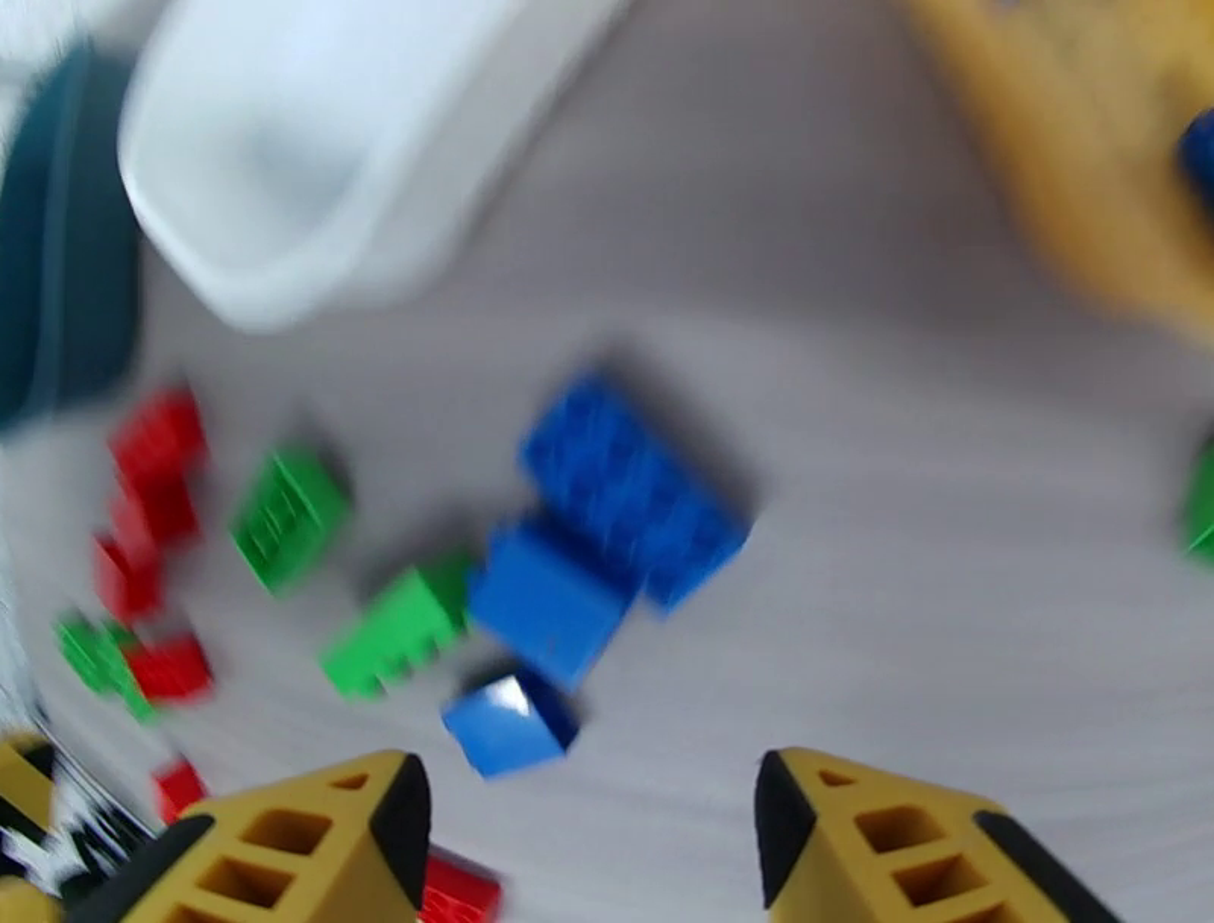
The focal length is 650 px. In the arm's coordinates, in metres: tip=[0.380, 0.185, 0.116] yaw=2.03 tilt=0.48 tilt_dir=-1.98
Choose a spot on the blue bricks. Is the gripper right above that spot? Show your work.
Blue bricks: at (632, 494)
Going straight down, the gripper lands at: (723, 593)
Gap right in the picture ≈ -0.022 m
Gap up in the picture ≈ 0.032 m
Picture right, in the arm's axes = (cos(yaw), sin(yaw)) = (cos(2.03), sin(2.03)) = (-0.443, 0.896)
Picture up, in the arm's axes = (-sin(yaw), cos(yaw)) = (-0.896, -0.443)
Move = gap right · picture right + gap up · picture up = -0.022 · (-0.443, 0.896) + 0.032 · (-0.896, -0.443) = (-0.019, -0.034) m
Goal = tip + move = (0.380, 0.185) + (-0.019, -0.034) = (0.361, 0.151) m
Length of the move = √((-0.019)² + (-0.034)²) = 0.039 m
Lined up (within 0.02 m)? 0.039 ≥ 0.02, so no
